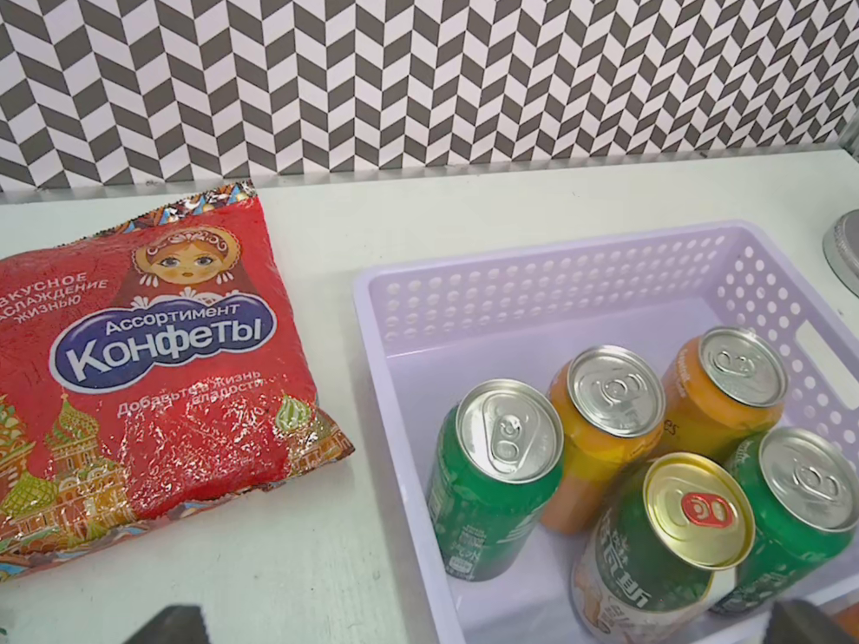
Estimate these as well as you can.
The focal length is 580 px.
The gold-topped can at <677, 522> is how far from the camera?
1: 28 cm
2: 45 cm
3: 17 cm
1: 28 cm

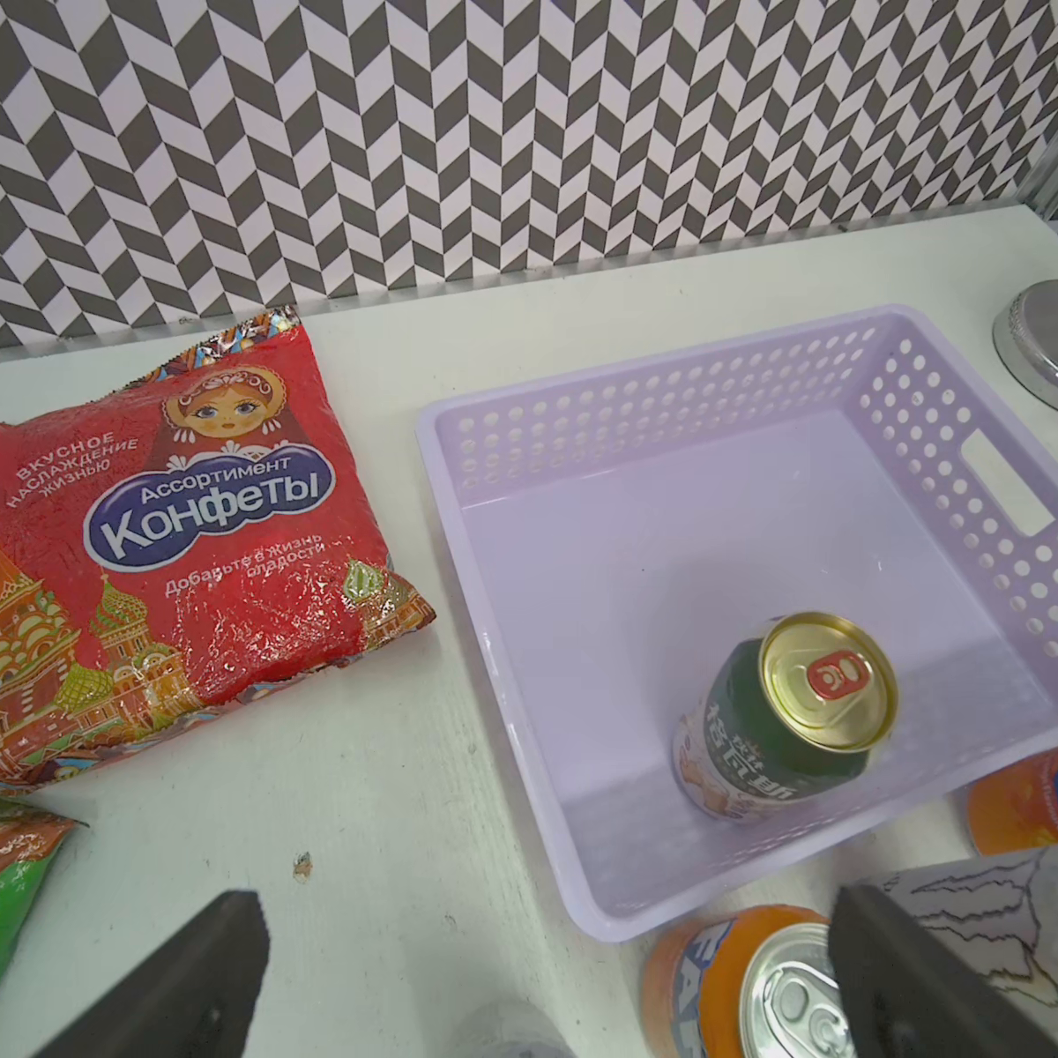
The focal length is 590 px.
The orange metal can at <700, 975> is how far from the camera?
1: 90 cm
2: 21 cm
3: 44 cm
4: 185 cm
2: 21 cm

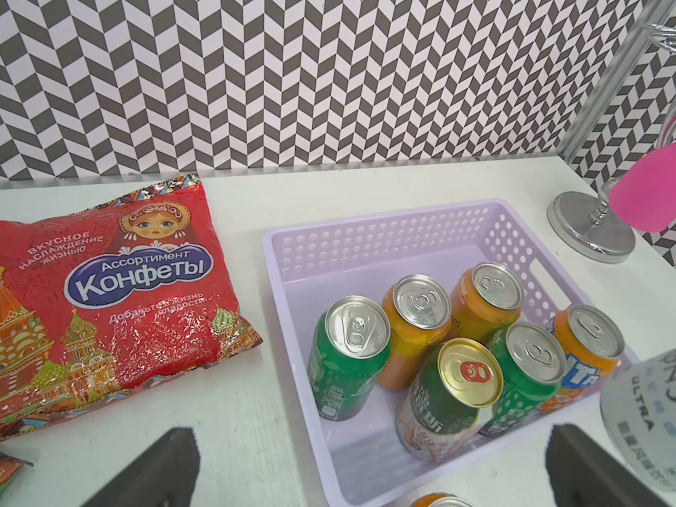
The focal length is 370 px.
The corner orange can at <586, 332> is how far from the camera?
1: 35 cm
2: 73 cm
3: 8 cm
4: 17 cm
1: 35 cm

